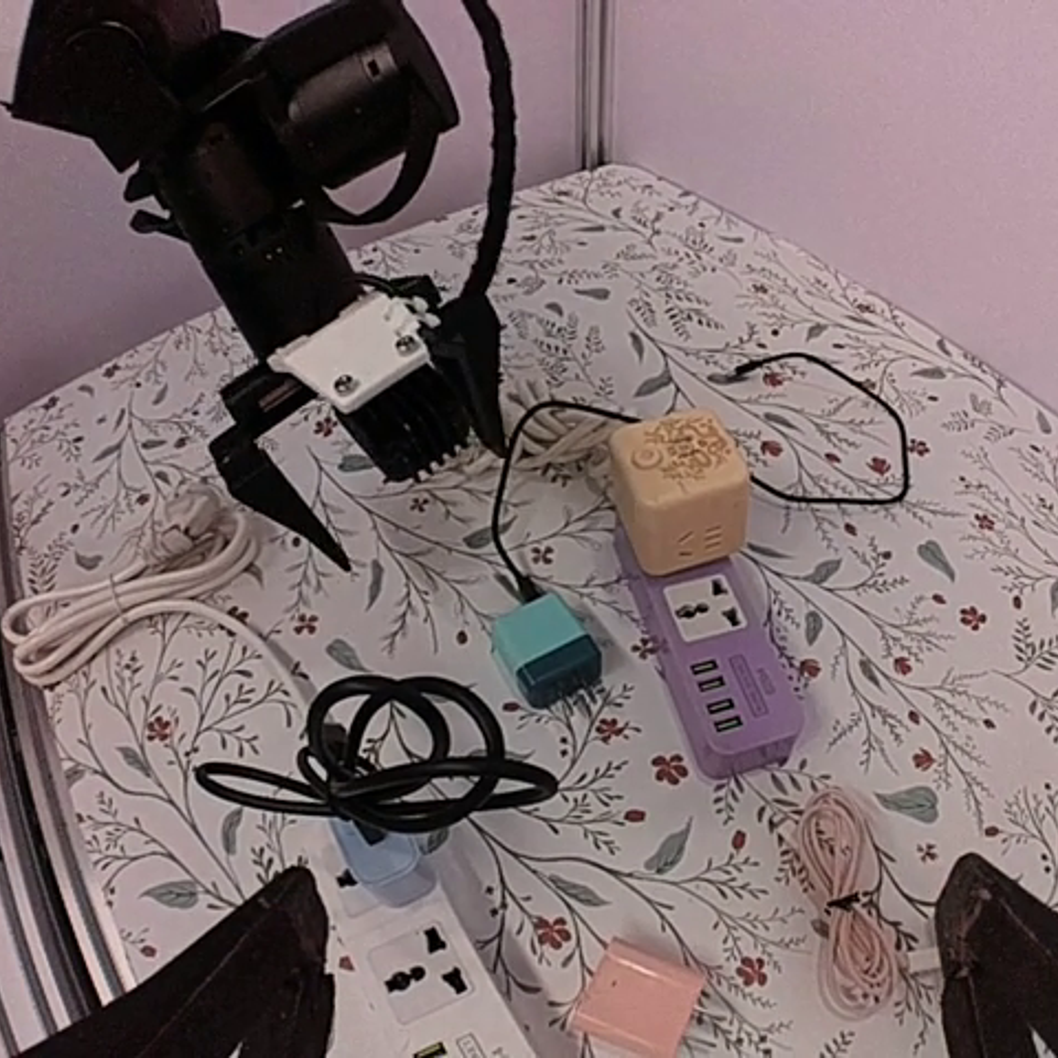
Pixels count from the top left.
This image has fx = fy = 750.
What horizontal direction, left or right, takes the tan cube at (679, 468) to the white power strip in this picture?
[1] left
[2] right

1

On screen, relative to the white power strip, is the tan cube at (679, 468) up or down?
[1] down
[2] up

2

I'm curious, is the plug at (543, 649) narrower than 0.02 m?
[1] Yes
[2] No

2

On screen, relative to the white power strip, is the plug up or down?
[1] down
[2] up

2

